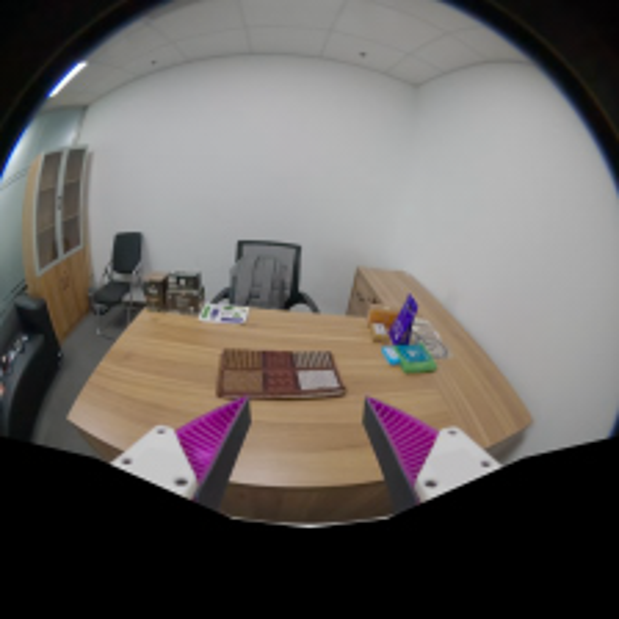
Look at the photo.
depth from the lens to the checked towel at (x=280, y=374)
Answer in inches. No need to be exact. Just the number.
26
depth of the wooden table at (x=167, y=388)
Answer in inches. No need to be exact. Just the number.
22
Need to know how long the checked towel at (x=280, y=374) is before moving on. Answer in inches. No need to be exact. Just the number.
14
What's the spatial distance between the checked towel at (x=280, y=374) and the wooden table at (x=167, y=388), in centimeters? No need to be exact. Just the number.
33
